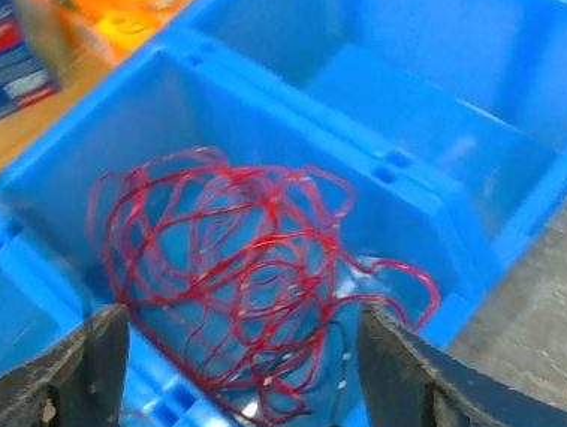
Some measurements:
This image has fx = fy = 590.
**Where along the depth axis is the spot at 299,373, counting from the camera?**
Approx. 35.2 cm

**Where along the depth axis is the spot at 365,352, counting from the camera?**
Approx. 13.9 cm

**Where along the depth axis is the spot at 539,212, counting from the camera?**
Approx. 33.5 cm

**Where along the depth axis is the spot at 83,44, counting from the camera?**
Approx. 49.1 cm

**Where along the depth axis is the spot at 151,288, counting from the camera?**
Approx. 39.0 cm

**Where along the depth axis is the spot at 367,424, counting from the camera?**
Approx. 28.7 cm

